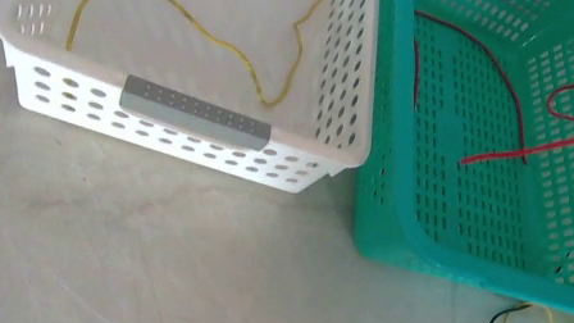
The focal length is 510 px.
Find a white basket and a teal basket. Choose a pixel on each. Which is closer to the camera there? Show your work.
White basket: at (119, 80), depth: about 24.8 cm
Teal basket: at (569, 230), depth: about 43.7 cm
Compare the depths: 24.8 < 43.7
Answer: white basket
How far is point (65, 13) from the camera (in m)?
0.34
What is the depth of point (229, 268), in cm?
32.9
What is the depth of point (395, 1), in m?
0.33
